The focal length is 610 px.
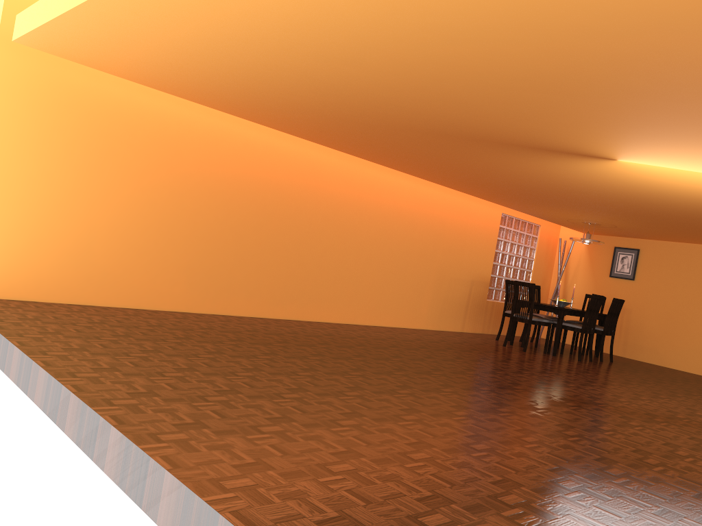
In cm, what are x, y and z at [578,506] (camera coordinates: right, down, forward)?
(80, 85, 213)

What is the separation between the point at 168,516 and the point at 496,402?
2.44 metres

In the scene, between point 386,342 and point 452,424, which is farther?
point 386,342

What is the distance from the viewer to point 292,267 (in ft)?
20.1

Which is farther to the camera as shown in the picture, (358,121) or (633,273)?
(633,273)

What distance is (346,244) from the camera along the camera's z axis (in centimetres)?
659

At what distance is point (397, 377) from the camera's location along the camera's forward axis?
13.1ft

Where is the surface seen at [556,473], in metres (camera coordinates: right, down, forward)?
(0.83, 0.86, 2.47)

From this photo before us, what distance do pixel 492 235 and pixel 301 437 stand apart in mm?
6508

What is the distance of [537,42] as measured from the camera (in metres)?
2.47

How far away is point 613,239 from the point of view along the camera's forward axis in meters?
9.00

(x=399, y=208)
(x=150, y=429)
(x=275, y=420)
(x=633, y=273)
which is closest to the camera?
(x=150, y=429)

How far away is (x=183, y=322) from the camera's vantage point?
475 centimetres

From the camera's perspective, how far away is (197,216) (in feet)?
17.6

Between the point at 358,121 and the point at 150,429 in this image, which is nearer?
the point at 150,429

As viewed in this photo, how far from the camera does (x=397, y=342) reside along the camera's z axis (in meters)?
5.84

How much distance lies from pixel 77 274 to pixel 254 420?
2.88 metres

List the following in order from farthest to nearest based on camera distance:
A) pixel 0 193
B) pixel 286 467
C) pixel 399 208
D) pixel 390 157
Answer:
pixel 399 208 → pixel 390 157 → pixel 0 193 → pixel 286 467

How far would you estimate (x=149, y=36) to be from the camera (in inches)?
129

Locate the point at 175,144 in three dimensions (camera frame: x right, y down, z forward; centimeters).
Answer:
(-148, -100, 513)

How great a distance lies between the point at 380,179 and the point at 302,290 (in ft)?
5.18

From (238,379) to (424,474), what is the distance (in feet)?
4.29

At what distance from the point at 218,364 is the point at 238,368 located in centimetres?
13
